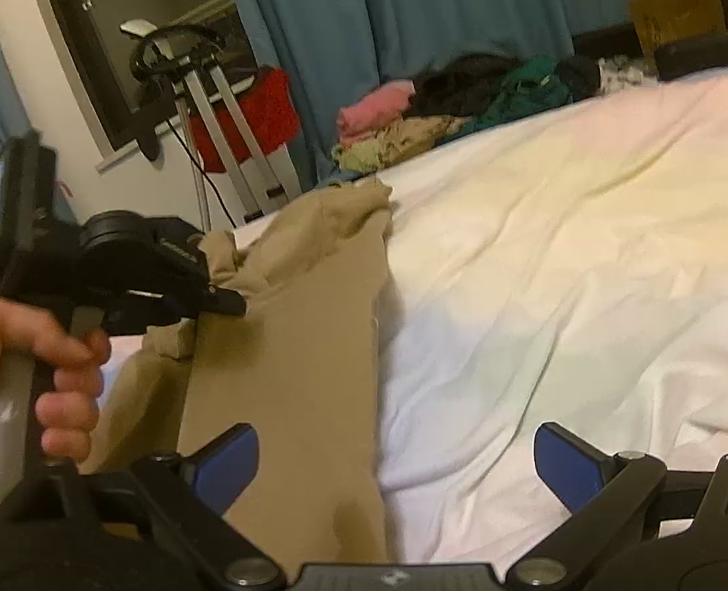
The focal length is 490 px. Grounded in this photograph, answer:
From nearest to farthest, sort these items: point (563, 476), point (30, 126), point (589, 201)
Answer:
point (563, 476)
point (589, 201)
point (30, 126)

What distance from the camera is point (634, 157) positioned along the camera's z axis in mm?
410

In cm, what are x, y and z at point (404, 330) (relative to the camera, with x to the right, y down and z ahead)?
(2.7, 2.4, 33.5)

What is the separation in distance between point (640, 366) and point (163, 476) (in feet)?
0.743

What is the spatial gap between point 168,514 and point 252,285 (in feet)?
1.115

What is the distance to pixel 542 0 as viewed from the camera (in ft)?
4.363

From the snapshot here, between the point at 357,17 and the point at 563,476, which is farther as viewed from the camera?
the point at 357,17

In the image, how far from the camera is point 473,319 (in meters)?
0.319

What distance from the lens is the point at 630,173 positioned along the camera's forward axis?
15.41 inches

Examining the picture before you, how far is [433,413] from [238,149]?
1.140 m

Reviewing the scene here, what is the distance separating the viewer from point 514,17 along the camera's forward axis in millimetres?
1359

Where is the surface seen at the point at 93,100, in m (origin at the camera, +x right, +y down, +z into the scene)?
(-1.054, -0.757, 1.591)

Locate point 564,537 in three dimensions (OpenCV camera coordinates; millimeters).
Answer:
(30, 36, 63)

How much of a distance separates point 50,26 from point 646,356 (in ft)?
6.738

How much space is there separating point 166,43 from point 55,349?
3.452ft

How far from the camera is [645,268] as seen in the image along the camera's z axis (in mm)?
285

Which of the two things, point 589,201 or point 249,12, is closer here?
point 589,201

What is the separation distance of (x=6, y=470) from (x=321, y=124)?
4.639ft

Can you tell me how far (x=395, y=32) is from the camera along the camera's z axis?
4.468 ft

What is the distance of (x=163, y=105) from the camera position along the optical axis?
158.8cm

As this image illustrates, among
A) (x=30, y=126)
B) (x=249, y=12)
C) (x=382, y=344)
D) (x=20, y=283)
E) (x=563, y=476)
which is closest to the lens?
(x=563, y=476)

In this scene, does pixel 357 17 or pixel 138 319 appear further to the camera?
pixel 357 17

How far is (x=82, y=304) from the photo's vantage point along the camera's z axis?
23.0 cm
